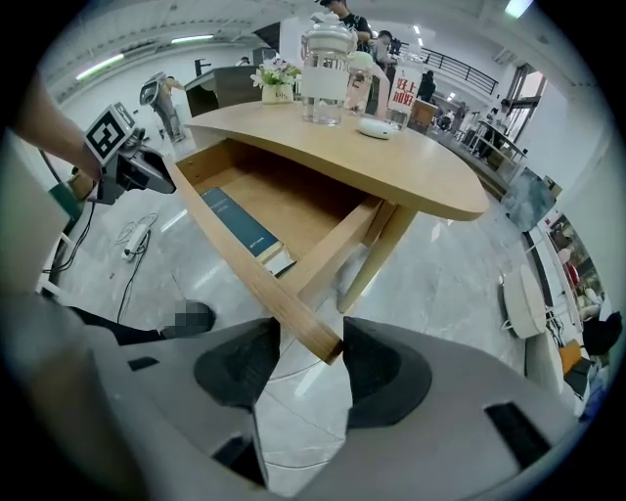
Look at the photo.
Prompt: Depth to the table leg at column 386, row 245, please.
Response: 230 mm

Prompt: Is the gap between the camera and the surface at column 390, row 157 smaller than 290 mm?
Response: yes

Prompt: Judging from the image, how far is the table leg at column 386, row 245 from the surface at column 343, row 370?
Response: 421 mm

